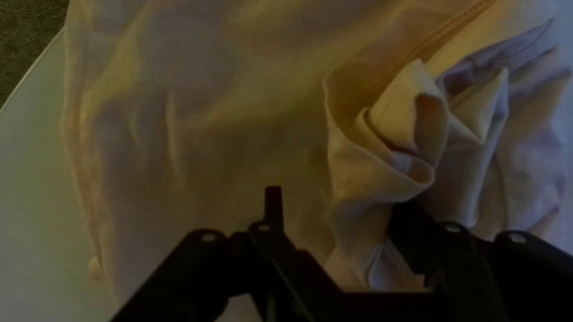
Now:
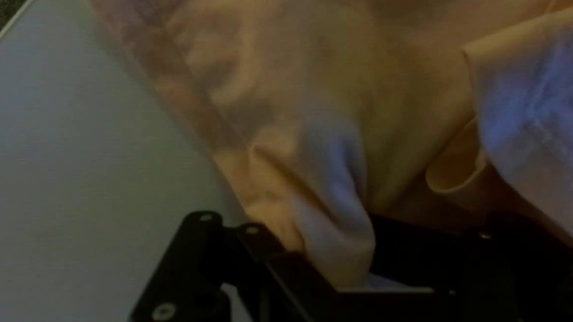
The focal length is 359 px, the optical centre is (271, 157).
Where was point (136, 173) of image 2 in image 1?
[22, 278]
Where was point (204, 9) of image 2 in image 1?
[22, 196]
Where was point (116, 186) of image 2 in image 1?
[15, 285]
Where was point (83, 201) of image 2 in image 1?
[2, 294]
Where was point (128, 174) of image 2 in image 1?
[18, 279]
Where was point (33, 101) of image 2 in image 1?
out of view
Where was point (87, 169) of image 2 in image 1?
out of view
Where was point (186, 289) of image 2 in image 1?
on the gripper
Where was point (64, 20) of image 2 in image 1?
out of view
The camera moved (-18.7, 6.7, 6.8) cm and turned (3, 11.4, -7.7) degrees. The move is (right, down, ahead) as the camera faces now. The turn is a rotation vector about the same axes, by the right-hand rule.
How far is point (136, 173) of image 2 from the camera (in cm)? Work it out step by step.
In image 1: (22, 278)
Lens distortion: small
Without the rotation = (22, 278) rotated by (-3, -11.4, 7.7) degrees = (-129, 278)
Disparity in x = -129 - 136 = -265 px
Pixels from centre = -129 - 271 = -400 px
Depth = (focal length * move right - pixels from centre * move ahead) / disparity = (359 * (-18.7) - (-400) * 6.8) / (-265) = (-6713.3 - (-2720)) / (-265) = -3993.3 / (-265) = 15.1 cm
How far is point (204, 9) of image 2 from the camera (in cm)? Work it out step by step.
In image 1: (22, 196)
Lens distortion: small
Without the rotation = (22, 196) rotated by (-3, -11.4, 7.7) degrees = (-110, 179)
Disparity in x = -110 - 204 = -314 px
Pixels from centre = -110 - 271 = -381 px
Depth = (focal length * move right - pixels from centre * move ahead) / disparity = (359 * (-18.7) - (-381) * 6.8) / (-314) = (-6713.3 - (-2590.8)) / (-314) = -4122.5 / (-314) = 13.1 cm
